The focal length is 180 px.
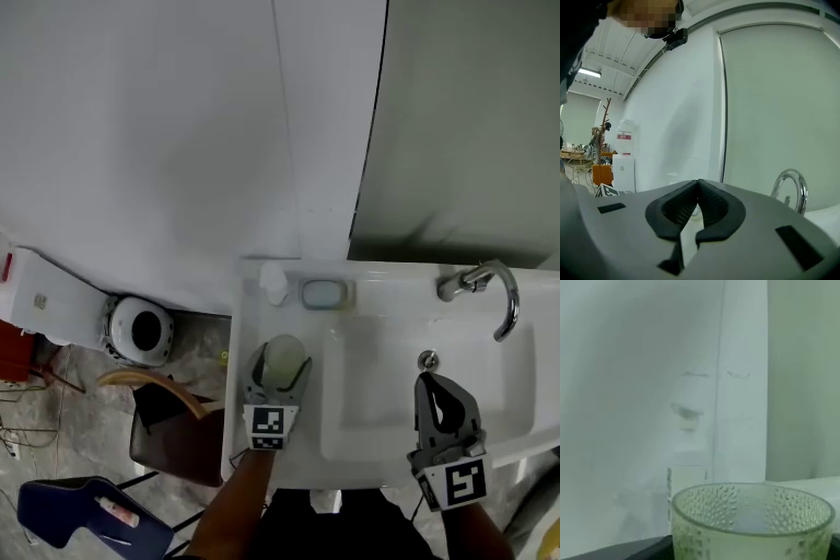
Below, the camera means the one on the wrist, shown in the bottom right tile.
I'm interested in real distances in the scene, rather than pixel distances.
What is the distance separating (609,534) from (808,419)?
1.838ft

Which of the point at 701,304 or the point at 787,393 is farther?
the point at 787,393

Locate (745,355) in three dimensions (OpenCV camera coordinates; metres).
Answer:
(0.080, -0.123, 0.322)

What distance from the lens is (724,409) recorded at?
1.014 ft

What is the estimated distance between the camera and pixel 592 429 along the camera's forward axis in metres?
0.29

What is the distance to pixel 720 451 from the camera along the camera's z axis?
30.1cm

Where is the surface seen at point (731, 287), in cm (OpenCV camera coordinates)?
(5.0, -28.1, 34.0)

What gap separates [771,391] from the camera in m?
0.47

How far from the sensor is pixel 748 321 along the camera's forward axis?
33.1 cm

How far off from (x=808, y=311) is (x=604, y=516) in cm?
81.4

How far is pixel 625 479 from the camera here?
287mm

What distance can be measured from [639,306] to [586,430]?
0.771 ft

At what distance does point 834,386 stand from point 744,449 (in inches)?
17.54

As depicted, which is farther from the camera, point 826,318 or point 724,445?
point 826,318

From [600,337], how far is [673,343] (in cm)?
13.2

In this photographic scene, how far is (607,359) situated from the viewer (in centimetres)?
30.7

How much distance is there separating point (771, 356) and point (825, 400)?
0.731 ft

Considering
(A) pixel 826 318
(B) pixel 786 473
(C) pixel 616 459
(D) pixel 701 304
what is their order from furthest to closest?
(A) pixel 826 318 → (B) pixel 786 473 → (D) pixel 701 304 → (C) pixel 616 459

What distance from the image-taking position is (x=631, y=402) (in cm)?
30.1

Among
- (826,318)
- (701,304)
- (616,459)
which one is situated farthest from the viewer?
(826,318)

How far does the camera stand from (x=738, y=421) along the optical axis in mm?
308

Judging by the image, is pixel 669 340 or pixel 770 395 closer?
pixel 669 340

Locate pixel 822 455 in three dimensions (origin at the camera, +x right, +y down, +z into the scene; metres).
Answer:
(0.371, 0.101, 0.452)
